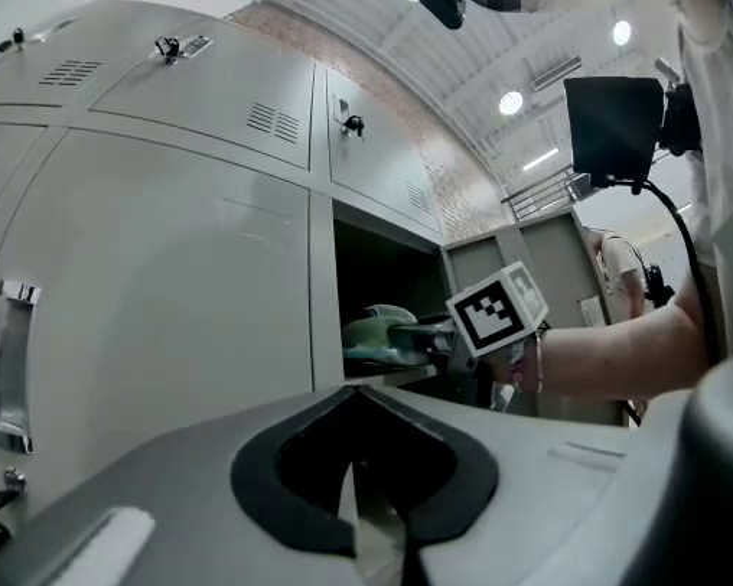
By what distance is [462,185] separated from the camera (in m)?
2.312

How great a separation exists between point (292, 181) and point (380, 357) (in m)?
0.248

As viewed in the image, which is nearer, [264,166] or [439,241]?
[264,166]

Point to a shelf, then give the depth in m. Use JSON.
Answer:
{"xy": [397, 375], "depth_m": 0.285}

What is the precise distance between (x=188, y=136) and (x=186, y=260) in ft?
0.437

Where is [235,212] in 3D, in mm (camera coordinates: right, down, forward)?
(-110, -68, 160)

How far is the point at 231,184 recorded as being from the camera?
162mm

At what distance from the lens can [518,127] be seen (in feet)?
11.335

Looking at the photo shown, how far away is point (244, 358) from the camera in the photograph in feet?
0.447

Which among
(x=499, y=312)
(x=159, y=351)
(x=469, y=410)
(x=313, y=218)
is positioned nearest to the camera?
(x=469, y=410)

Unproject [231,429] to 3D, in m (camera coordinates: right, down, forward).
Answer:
(-0.046, 0.048, 0.061)

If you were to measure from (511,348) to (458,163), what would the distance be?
3222mm

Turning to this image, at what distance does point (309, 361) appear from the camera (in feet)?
0.556

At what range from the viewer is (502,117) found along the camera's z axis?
3.368 meters

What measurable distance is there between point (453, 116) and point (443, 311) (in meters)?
4.902

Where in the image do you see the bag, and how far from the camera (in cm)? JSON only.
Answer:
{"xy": [380, 329], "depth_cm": 32.0}

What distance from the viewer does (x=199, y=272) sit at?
0.130m

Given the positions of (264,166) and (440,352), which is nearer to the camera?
(264,166)

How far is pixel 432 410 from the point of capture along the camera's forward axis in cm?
7.9
